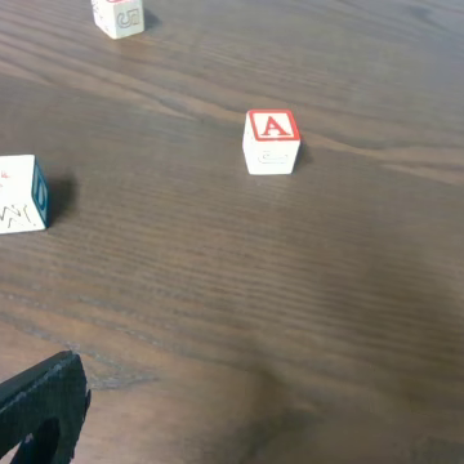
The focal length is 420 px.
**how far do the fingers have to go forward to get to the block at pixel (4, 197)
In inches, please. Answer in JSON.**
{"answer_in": 4.6}

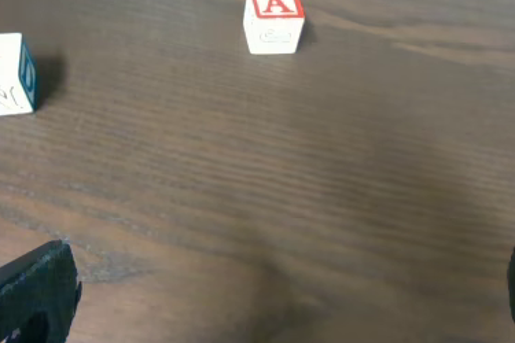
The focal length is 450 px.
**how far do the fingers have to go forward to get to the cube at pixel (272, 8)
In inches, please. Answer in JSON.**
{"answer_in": 7.4}

